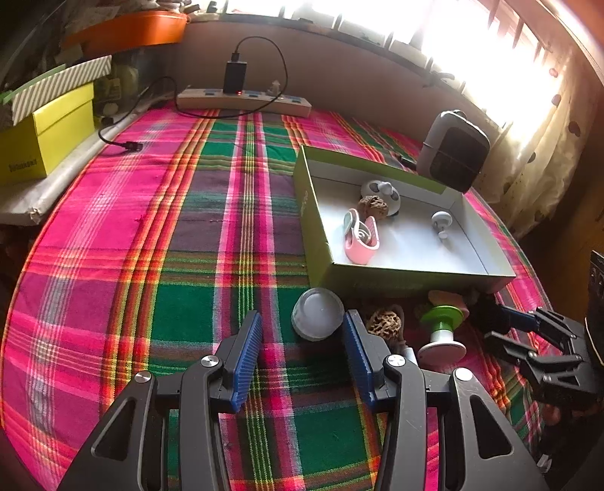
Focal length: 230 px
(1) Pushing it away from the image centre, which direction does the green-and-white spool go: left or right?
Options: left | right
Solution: right
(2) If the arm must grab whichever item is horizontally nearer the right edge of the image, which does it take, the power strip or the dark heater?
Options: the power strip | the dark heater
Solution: the dark heater
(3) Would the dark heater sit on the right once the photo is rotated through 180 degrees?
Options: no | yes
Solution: no
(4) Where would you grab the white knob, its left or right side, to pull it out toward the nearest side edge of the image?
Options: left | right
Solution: right
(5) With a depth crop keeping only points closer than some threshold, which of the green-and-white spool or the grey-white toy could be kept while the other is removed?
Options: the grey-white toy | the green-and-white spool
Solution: the green-and-white spool
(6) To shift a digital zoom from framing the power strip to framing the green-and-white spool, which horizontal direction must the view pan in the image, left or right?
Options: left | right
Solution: right
